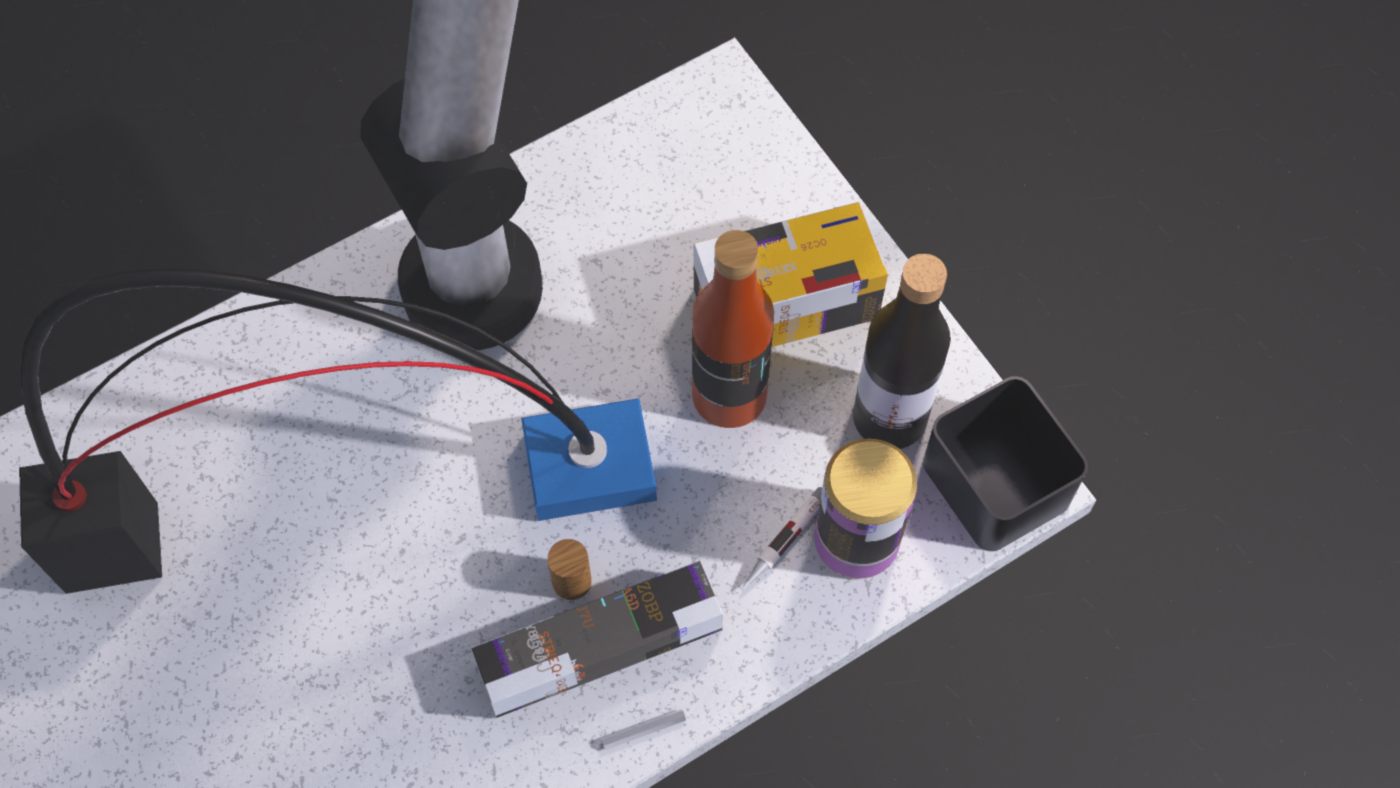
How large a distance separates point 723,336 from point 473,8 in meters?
0.305

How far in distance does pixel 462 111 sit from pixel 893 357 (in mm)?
349

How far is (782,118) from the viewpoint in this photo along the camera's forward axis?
154.4cm

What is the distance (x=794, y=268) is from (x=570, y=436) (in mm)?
218

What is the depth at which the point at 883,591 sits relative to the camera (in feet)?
4.459

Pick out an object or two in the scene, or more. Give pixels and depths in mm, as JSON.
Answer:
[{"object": "marker", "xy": [786, 536], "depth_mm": 1364}, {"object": "box", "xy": [812, 271], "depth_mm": 1392}]

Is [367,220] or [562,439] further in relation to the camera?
[367,220]

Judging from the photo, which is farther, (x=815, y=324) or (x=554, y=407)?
(x=815, y=324)

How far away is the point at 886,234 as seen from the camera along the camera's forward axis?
149.4 cm

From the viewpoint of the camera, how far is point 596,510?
54.43 inches

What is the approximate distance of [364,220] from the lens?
2.311m

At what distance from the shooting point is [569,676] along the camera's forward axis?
4.251 feet

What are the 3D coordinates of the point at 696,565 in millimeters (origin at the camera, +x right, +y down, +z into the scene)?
(-3, 127, 1325)

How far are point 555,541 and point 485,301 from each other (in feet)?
0.665

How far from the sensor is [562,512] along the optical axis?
137.3cm

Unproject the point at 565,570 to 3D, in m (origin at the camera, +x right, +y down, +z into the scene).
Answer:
(-0.099, 0.130, 1.311)

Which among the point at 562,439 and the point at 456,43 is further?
the point at 562,439

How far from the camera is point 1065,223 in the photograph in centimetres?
231.4
